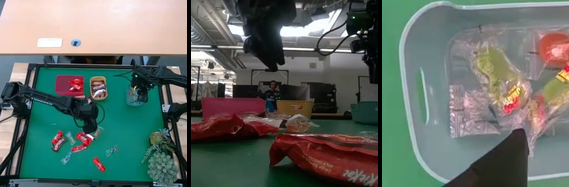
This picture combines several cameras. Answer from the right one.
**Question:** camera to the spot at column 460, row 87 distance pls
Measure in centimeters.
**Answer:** The spot at column 460, row 87 sits about 21.6cm away.

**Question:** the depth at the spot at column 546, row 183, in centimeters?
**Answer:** 23.1cm.

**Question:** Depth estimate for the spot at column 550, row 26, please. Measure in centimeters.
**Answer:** 20.1cm or so.

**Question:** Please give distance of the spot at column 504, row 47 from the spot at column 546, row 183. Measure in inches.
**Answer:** Around 4.6in.

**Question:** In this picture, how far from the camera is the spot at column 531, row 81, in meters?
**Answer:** It's roughly 0.203m from the lens.

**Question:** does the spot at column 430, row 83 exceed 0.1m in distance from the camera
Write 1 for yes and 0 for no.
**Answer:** 1

